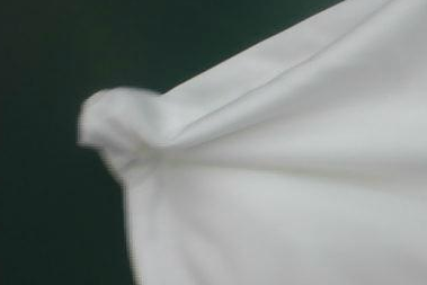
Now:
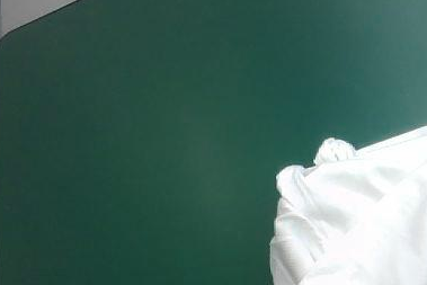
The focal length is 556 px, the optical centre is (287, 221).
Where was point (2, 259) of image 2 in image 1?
out of view
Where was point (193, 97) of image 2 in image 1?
out of view
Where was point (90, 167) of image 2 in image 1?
out of view
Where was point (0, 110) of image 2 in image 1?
out of view
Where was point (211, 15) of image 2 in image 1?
out of view
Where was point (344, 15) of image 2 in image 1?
out of view
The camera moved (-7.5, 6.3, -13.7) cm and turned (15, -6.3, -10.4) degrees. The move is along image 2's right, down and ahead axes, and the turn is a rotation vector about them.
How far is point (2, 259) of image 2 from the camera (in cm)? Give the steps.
Match in image 1: out of view, so can't triangulate
Estimated depth ≈ 51.6 cm
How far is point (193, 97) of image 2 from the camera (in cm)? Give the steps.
Match in image 1: out of view, so can't triangulate
Estimated depth ≈ 47.9 cm
